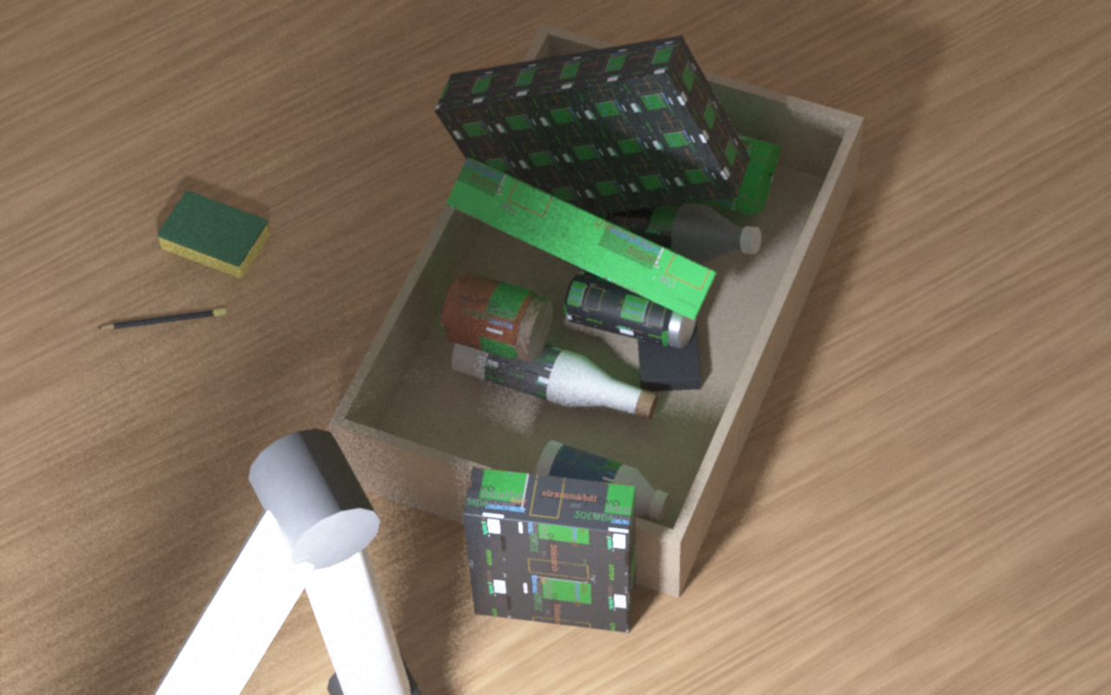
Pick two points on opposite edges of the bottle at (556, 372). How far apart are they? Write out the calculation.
Physical span ≈ 5.9 cm
Endpoints: (547, 399), (564, 349)
Apparent span = sqrt((564 - 547)^2 + (399 - 349)^2) = 53 px
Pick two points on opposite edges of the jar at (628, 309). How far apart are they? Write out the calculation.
Physical span ≈ 14.9 cm
Endpoints: (565, 293), (693, 326)
Apparent span = sqrt((693 - 565)^2 + (326 - 293)^2) = 132 px
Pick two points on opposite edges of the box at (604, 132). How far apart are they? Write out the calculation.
Physical span ≈ 30.7 cm
Endpoints: (464, 156), (724, 113)
Apparent span = sqrt((724 - 464)^2 + (156 - 113)^2) = 264 px
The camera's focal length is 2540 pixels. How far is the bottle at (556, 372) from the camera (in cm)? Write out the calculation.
Distance = focal length * physical span / apparent span = 2540 * 5.9 / 53 = 282.8 cm
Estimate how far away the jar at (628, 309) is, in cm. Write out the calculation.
Distance = focal length * physical span / apparent span = 2540 * 14.9 / 132 = 286.7 cm
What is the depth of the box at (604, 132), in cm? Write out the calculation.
Distance = focal length * physical span / apparent span = 2540 * 30.7 / 264 = 295.4 cm
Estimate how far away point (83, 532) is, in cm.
278.1
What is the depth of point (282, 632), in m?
2.706
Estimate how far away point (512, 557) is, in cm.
259.3
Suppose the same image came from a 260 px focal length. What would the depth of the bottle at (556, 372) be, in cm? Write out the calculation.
Distance = focal length * physical span / apparent span = 260 * 5.9 / 53 = 28.9 cm
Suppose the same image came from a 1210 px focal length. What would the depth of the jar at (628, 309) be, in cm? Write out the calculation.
Distance = focal length * physical span / apparent span = 1210 * 14.9 / 132 = 136.6 cm
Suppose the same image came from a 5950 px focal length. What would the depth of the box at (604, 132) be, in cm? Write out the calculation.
Distance = focal length * physical span / apparent span = 5950 * 30.7 / 264 = 691.9 cm
